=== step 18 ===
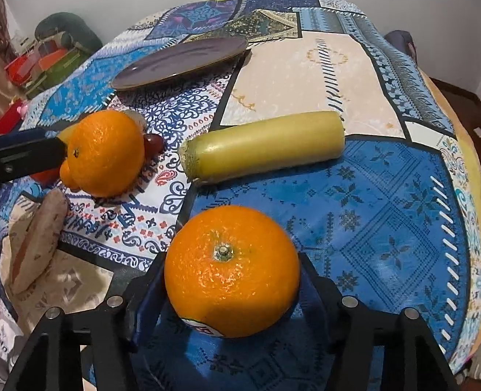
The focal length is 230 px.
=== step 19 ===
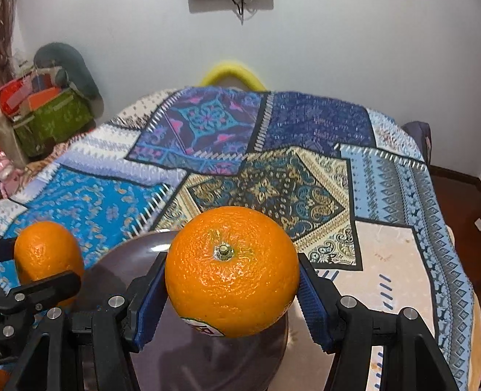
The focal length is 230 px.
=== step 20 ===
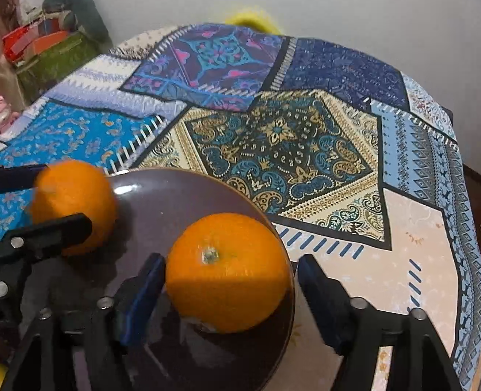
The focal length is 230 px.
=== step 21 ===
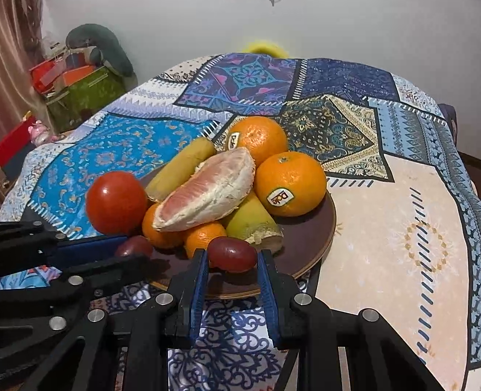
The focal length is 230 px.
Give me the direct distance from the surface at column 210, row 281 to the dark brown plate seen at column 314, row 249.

About 0.073 m, straight-line.

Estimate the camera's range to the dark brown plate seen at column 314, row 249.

Maybe 0.148 m.

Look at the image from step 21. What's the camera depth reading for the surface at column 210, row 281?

0.133 m, roughly.

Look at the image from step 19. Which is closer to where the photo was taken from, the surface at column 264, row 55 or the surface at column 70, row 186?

The nearer one is the surface at column 70, row 186.

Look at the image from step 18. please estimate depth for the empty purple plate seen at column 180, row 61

Depth: 0.276 m.

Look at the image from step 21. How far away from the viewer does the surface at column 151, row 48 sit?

1.123 m.

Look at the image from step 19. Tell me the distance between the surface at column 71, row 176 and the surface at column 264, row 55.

That's roughly 1.015 m.

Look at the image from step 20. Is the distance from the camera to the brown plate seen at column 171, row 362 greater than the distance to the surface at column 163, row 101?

no

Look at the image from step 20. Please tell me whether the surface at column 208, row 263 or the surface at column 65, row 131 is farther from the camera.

The farther one is the surface at column 65, row 131.

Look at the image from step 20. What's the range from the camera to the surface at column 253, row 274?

0.094 m, roughly.

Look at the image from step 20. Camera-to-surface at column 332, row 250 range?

I'd say 0.151 m.

